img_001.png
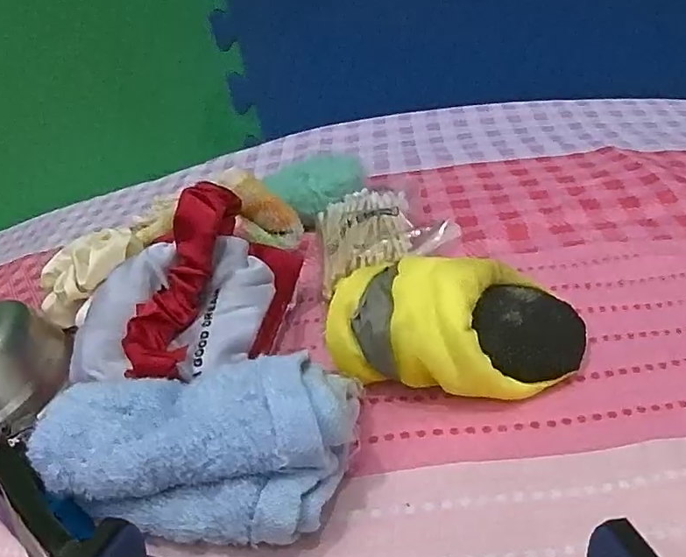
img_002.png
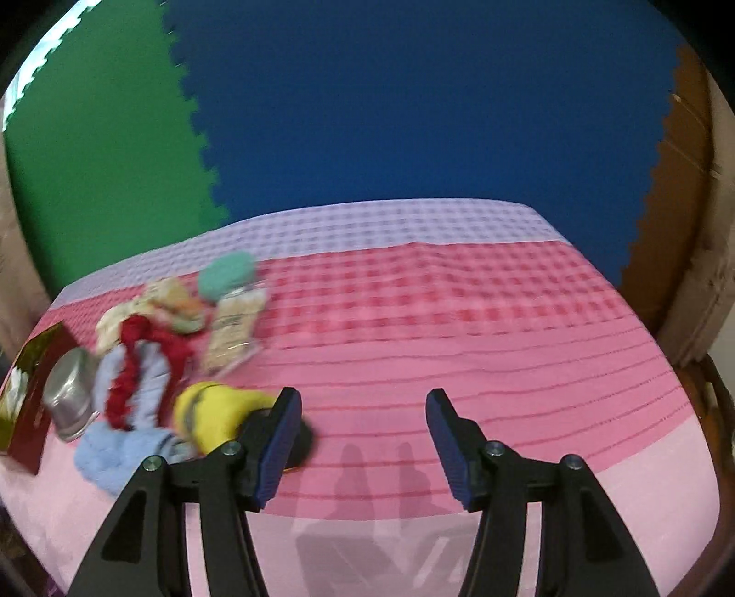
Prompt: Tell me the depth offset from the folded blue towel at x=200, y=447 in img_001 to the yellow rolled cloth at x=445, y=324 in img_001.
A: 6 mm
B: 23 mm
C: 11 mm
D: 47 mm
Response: B: 23 mm

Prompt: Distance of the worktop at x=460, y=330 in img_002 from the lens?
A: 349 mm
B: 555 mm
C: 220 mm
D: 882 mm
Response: C: 220 mm

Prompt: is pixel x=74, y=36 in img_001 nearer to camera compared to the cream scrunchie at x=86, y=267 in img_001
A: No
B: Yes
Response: A: No

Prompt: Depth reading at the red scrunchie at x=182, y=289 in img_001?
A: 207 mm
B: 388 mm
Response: A: 207 mm

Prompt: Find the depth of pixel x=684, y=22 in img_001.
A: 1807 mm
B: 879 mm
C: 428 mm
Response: C: 428 mm

